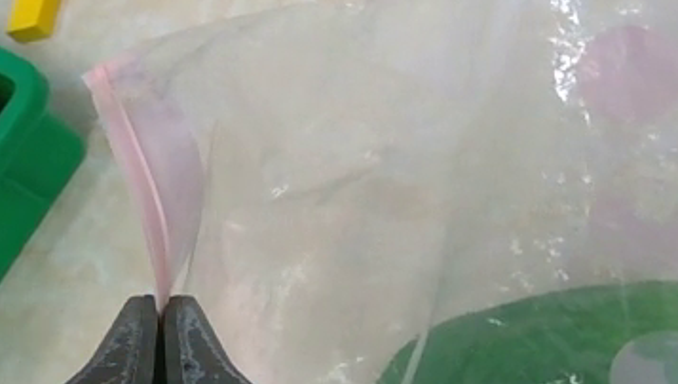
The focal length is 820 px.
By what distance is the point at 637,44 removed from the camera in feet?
1.026

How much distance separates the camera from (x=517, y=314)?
0.937 feet

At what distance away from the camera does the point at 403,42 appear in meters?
0.354

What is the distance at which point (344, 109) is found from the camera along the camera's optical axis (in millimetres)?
345

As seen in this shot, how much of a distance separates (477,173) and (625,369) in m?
0.086

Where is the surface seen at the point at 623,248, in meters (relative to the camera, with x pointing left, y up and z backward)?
(-0.090, -0.018, -0.285)

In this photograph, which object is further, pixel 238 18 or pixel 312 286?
pixel 238 18

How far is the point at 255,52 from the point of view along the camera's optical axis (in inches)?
14.70

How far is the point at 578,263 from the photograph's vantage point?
0.947 feet

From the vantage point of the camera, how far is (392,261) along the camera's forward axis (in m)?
0.309

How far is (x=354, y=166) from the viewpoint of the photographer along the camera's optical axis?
12.98 inches

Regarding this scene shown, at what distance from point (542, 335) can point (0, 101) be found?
280 millimetres

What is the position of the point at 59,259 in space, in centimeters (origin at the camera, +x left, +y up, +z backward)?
(13.4, -3.2, -37.8)

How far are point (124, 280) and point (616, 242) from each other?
0.655ft

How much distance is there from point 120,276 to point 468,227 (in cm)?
15.5

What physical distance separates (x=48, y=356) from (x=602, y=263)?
0.233 m

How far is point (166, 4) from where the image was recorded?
424 mm

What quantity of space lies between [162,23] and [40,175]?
0.342 feet

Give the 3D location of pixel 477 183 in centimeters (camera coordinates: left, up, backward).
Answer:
(-4.9, 0.3, -31.5)
